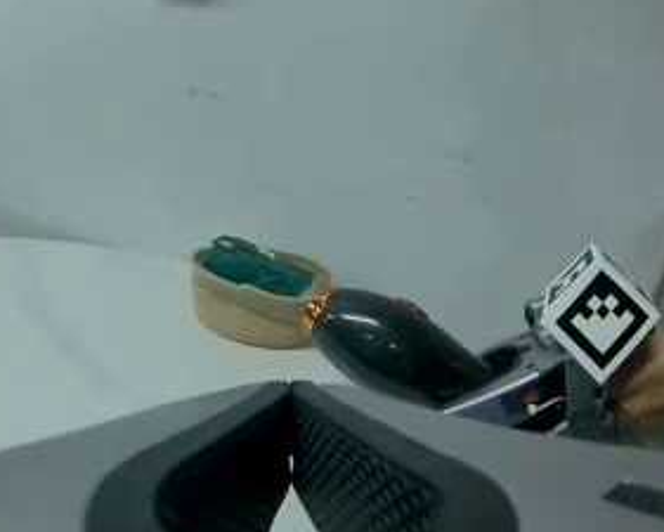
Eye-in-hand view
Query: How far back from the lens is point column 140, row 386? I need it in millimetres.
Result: 378
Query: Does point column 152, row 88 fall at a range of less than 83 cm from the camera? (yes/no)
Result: yes
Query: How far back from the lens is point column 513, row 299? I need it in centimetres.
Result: 71.6
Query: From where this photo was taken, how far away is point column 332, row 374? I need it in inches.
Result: 18.8
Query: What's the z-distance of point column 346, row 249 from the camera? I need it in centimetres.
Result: 65.6
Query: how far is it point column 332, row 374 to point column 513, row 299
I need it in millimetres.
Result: 448
